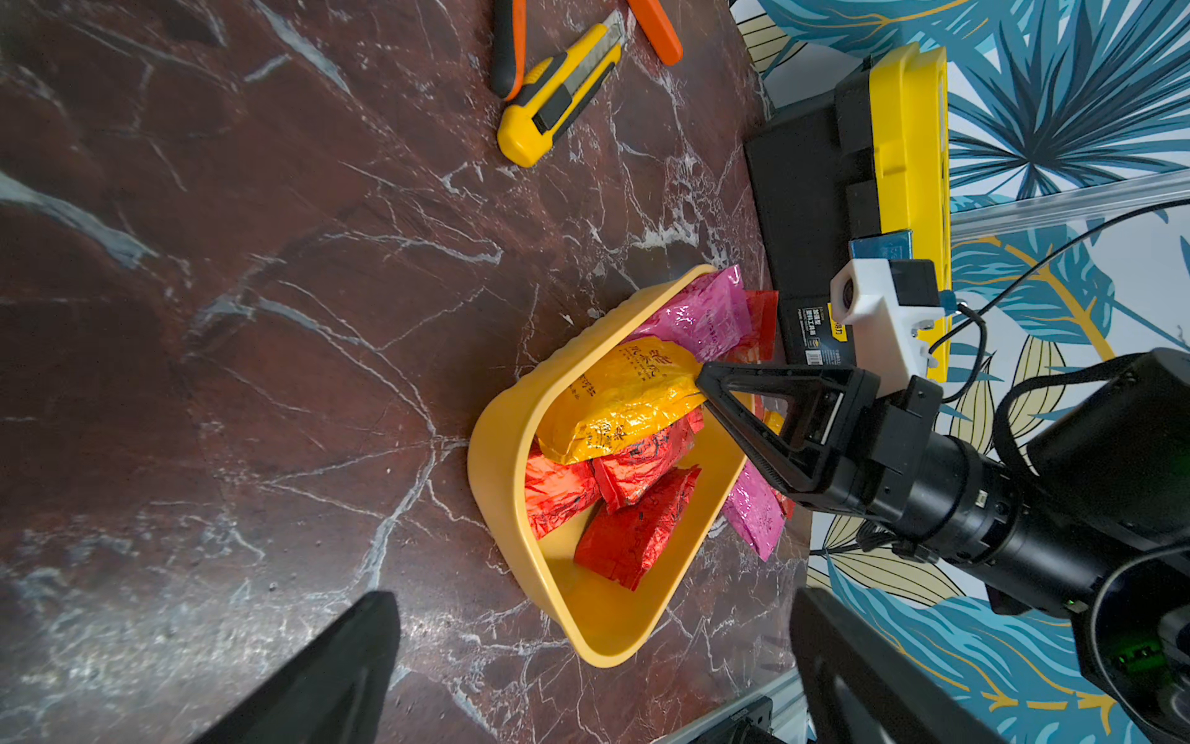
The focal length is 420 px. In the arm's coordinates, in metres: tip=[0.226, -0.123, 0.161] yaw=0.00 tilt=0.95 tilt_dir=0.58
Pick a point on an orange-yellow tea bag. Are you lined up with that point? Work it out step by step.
Orange-yellow tea bag: at (619, 406)
Spot straight below the gripper: (347, 488)
Offset right in the image ≈ 0.112 m
Offset up in the image ≈ 0.032 m
Image right, in the arm's axes = (cos(yaw), sin(yaw)) = (cos(0.00), sin(0.00)) = (1.000, 0.000)
Image up, in the arm's axes = (-sin(yaw), cos(yaw)) = (0.000, 1.000)
Move = offset right × image right + offset up × image up = 0.112 × (1.000, 0.000) + 0.032 × (0.000, 1.000) = (0.112, 0.032) m
Goal = tip + move = (0.226, -0.123) + (0.112, 0.032) = (0.338, -0.091) m
Distance to move = √(0.112² + 0.032²) = 0.116 m
Lined up (within 0.02 m)? 0.116 ≥ 0.02, so no
